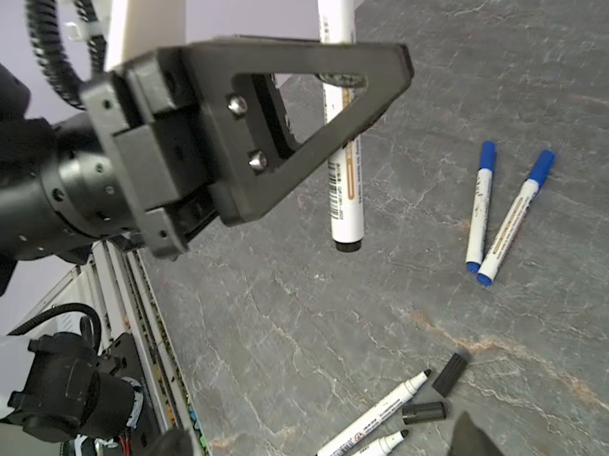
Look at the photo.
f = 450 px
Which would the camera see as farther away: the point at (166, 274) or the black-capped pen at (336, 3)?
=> point at (166, 274)
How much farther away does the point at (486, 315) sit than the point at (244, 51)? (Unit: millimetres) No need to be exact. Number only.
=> 232
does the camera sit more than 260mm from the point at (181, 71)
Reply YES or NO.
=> NO
